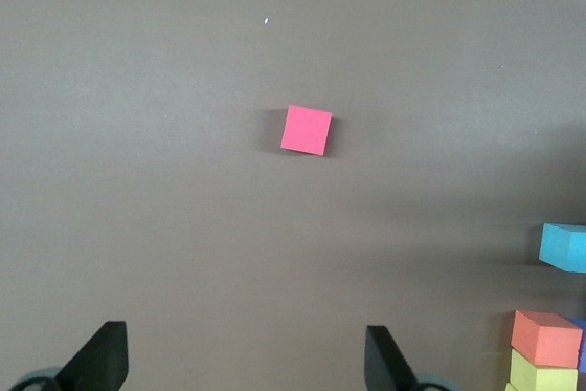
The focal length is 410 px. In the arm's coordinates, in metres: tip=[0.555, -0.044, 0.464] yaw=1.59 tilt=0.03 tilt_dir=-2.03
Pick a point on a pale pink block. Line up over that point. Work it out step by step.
Pale pink block: at (307, 125)
Where the gripper would land: (274, 210)
Error right in the image ≈ 0.048 m
Error up in the image ≈ 0.125 m
Image right, in the arm's axes = (cos(yaw), sin(yaw)) = (cos(1.59), sin(1.59)) = (-0.019, 1.000)
Image up, in the arm's axes = (-sin(yaw), cos(yaw)) = (-1.000, -0.019)
Move = error right × image right + error up × image up = 0.048 × (-0.019, 1.000) + 0.125 × (-1.000, -0.019) = (-0.126, 0.046) m
New position = tip + move = (0.555, -0.044) + (-0.126, 0.046) = (0.429, 0.002) m
Distance to move = √((-0.126)² + 0.046²) = 0.134 m
Lined up before moving (within 0.02 m)? 0.134 ≥ 0.02, so no
